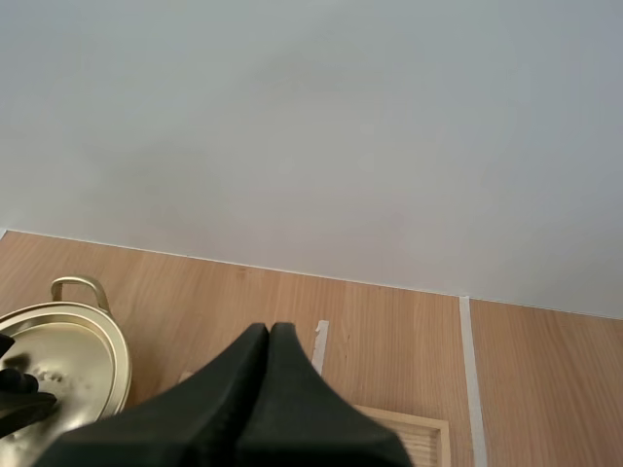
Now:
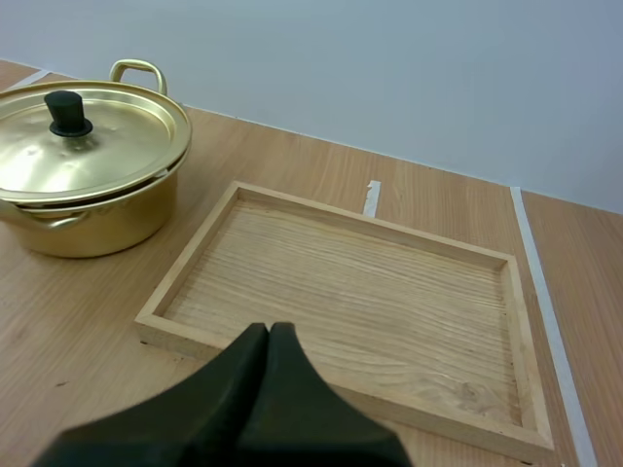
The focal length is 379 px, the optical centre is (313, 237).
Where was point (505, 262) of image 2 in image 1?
[439, 430]
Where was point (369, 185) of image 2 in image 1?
[317, 328]
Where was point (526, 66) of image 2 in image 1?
[450, 219]
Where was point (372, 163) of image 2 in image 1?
[321, 294]
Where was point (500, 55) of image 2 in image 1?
[423, 213]
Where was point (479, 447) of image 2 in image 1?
out of view
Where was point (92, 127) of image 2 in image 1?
[38, 384]
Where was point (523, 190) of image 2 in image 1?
[472, 299]
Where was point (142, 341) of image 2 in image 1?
out of view
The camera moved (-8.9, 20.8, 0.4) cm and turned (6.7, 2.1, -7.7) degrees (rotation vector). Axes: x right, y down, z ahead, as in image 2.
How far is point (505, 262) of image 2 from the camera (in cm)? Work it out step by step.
Same point in image 1: (439, 430)
Lens distortion: small
With the camera's turn undone = (439, 430) rotated by (-6.7, -2.1, 7.7) degrees = (401, 503)
Parallax in y = 503 - 262 = 241 px
Pixels from centre = 503 - 237 = 266 px
Depth = (focal length * move down - pixels from centre * move ahead) / parallax = (379 * 20.8 - 266 * 0.4) / 241 = (7883.2 - 106.4) / 241 = 7776.8 / 241 = 32.3 cm
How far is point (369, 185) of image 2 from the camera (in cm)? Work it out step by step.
Same point in image 1: (317, 328)
Lens distortion: small
With the camera's turn undone = (317, 328) rotated by (-6.7, -2.1, 7.7) degrees = (287, 375)
Parallax in y = 375 - 185 = 190 px
Pixels from centre = 375 - 237 = 138 px
Depth = (focal length * move down - pixels from centre * move ahead) / parallax = (379 * 20.8 - 138 * 0.4) / 190 = (7883.2 - 55.2) / 190 = 7828 / 190 = 41.2 cm
